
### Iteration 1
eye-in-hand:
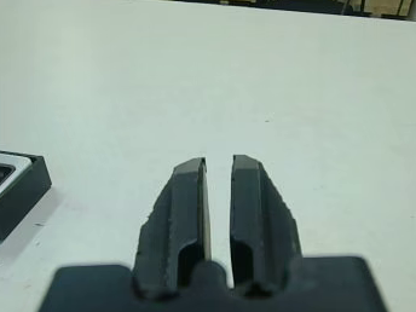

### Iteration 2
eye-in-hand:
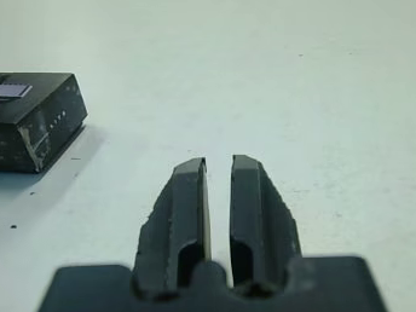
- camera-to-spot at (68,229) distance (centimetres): 14.3
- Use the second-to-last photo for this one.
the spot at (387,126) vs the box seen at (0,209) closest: box seen at (0,209)
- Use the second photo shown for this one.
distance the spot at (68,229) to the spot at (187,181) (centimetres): 7.2
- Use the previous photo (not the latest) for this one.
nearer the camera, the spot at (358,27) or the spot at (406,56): spot at (406,56)
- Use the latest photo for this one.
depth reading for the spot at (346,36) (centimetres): 31.1
